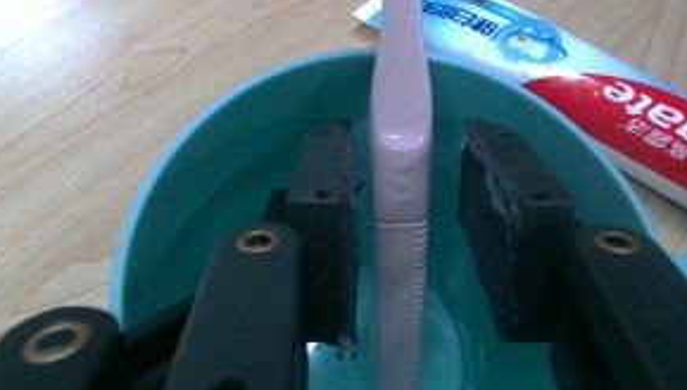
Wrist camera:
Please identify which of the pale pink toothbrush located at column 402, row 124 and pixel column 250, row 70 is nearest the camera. The pale pink toothbrush located at column 402, row 124.
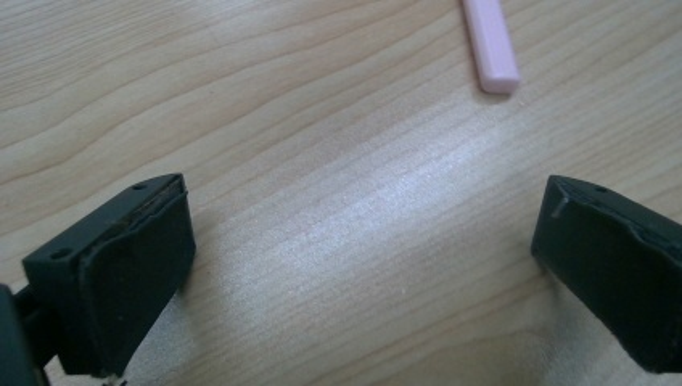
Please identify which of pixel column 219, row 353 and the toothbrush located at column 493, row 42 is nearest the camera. Pixel column 219, row 353.
